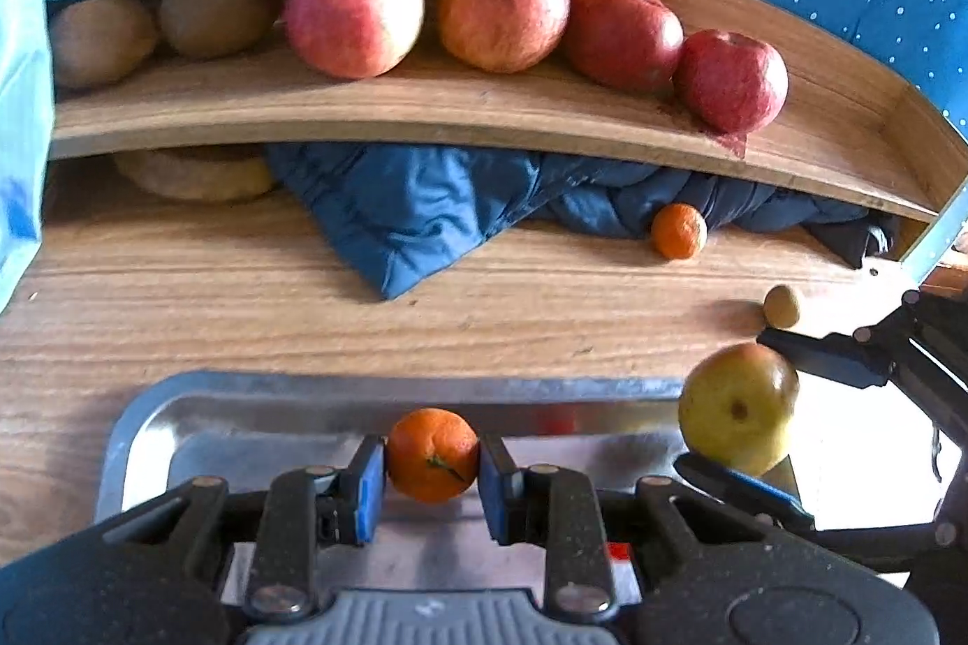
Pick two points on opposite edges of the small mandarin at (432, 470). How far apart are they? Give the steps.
Real size ≈ 2.7 cm
Opposite edges: (432, 408), (432, 504)
Size in pixels = 504 - 408 = 96 px
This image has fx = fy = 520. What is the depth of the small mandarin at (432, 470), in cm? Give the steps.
Depth = focal length · real size / size in pixels = 520 · 2.7 / 96 = 14.6 cm
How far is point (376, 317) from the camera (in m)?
0.230
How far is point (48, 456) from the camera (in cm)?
16.8
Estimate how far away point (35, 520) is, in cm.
15.2
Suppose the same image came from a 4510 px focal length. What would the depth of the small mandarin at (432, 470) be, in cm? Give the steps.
Depth = focal length · real size / size in pixels = 4510 · 2.7 / 96 = 126.8 cm
